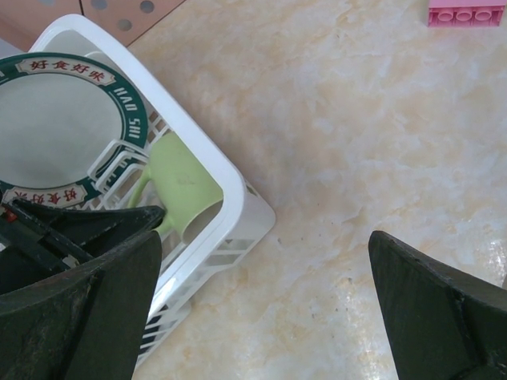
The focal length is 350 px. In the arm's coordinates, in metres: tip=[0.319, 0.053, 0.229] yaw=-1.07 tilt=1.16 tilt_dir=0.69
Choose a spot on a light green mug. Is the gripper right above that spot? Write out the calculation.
Light green mug: at (187, 189)
Spot straight below the gripper: (355, 261)
Offset right in the image ≈ -0.130 m
Offset up in the image ≈ 0.062 m
Image right, in the arm's axes = (cos(yaw), sin(yaw)) = (cos(-1.07), sin(-1.07)) = (0.480, -0.877)
Image up, in the arm's axes = (-sin(yaw), cos(yaw)) = (0.877, 0.480)
Move = offset right × image right + offset up × image up = -0.130 × (0.480, -0.877) + 0.062 × (0.877, 0.480) = (-0.008, 0.144) m
Goal = tip + move = (0.319, 0.053) + (-0.008, 0.144) = (0.311, 0.197) m
Length of the move = √((-0.008)² + 0.144²) = 0.144 m
Lined up (within 0.02 m)? 0.144 ≥ 0.02, so no
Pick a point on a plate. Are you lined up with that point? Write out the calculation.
Plate: at (32, 115)
Spot straight below the gripper: (355, 261)
Offset right in the image ≈ -0.293 m
Offset up in the image ≈ 0.147 m
Image right, in the arm's axes = (cos(yaw), sin(yaw)) = (cos(-1.07), sin(-1.07)) = (0.480, -0.877)
Image up, in the arm's axes = (-sin(yaw), cos(yaw)) = (0.877, 0.480)
Move = offset right × image right + offset up × image up = -0.293 × (0.480, -0.877) + 0.147 × (0.877, 0.480) = (-0.012, 0.328) m
Goal = tip + move = (0.319, 0.053) + (-0.012, 0.328) = (0.307, 0.381) m
Length of the move = √((-0.012)² + 0.328²) = 0.328 m
Lined up (within 0.02 m)? 0.328 ≥ 0.02, so no
